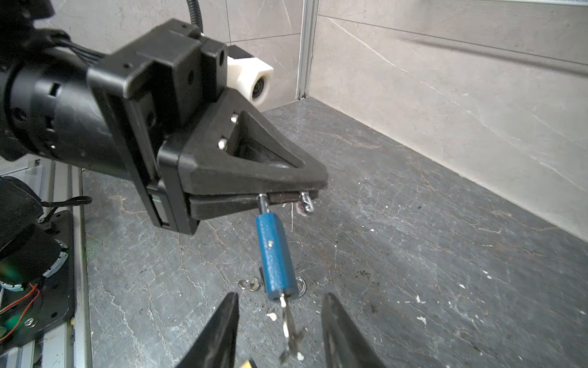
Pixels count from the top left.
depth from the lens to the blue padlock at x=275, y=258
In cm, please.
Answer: Somewhere near 8.6 centimeters.
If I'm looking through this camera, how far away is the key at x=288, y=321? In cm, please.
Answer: Its depth is about 8.0 centimeters.
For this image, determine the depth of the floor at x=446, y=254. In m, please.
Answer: I'd estimate 0.338 meters.
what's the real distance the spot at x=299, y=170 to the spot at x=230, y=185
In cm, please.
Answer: The distance is about 4.1 centimeters.
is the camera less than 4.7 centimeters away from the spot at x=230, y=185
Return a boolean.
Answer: False
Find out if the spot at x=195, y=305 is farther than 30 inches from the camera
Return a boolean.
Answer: False
